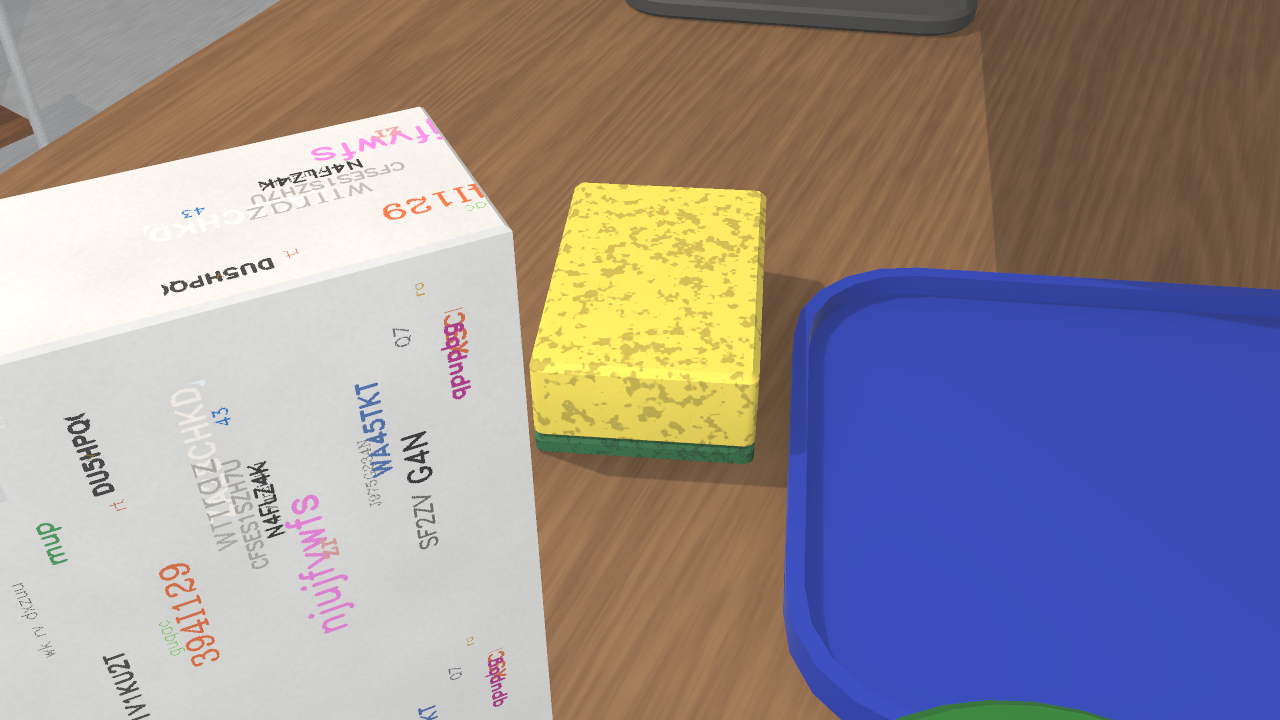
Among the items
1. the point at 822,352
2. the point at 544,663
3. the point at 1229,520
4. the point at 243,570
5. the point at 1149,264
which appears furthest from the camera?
the point at 1149,264

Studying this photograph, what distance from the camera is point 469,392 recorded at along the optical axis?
186 mm

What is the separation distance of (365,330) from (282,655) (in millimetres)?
62

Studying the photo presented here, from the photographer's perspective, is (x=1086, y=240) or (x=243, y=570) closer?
(x=243, y=570)

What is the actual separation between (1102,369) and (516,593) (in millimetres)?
246

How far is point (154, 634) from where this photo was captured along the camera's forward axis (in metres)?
0.19

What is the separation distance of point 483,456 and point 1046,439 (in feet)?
0.74

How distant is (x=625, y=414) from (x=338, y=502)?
0.576ft

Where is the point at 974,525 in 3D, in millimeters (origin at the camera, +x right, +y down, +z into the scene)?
(91, 45, 344)

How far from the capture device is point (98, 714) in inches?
7.52

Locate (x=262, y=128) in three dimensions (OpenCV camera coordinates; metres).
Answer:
(-0.156, -0.095, 0.521)

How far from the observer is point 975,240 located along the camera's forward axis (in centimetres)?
45.6

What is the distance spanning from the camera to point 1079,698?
0.988 ft

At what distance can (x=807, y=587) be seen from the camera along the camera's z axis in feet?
1.08

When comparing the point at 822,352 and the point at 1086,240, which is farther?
the point at 1086,240

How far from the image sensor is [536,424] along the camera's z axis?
1.198 ft

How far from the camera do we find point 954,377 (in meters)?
0.39

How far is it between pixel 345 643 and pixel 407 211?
75mm

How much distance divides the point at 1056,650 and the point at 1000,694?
0.83 inches

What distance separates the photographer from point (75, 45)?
2044 millimetres

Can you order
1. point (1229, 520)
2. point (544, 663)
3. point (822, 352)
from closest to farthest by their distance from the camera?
point (544, 663) → point (1229, 520) → point (822, 352)

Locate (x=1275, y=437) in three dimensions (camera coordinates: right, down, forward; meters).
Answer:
(0.186, 0.023, 0.371)

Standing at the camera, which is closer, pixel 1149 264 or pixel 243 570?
pixel 243 570
